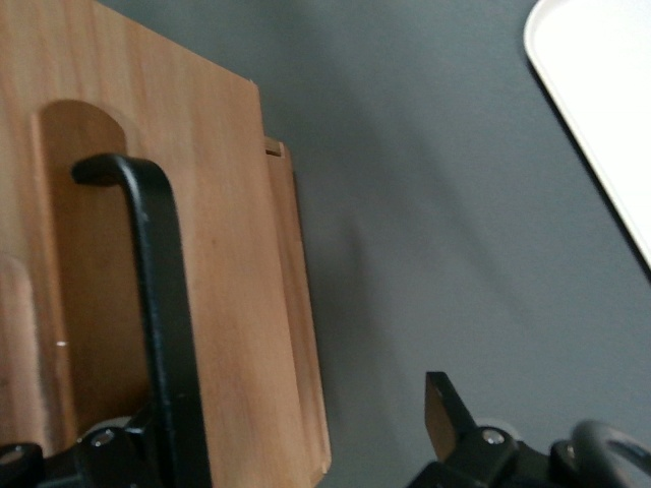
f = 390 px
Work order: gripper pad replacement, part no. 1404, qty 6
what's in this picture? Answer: A wrist or gripper camera view of a light wooden piece with rounded grooves on a grey surface, with black gripper parts along the bottom and part of a white round-cornered object at top right.
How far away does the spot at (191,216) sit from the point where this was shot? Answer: roughly 18 cm
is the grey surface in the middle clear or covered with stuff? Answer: The middle of the grey surface is clear, with only soft shadows on it.
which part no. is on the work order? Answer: The part number is 1404.
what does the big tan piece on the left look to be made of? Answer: Light-coloured wood
